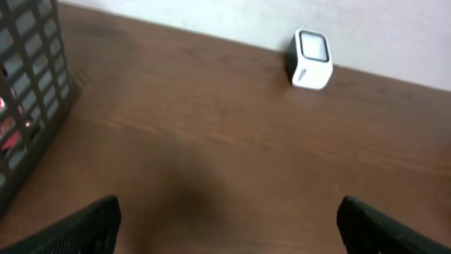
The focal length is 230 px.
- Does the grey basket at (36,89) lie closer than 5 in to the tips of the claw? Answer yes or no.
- No
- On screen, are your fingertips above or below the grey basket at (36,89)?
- Below
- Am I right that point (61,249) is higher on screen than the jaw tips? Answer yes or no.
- No
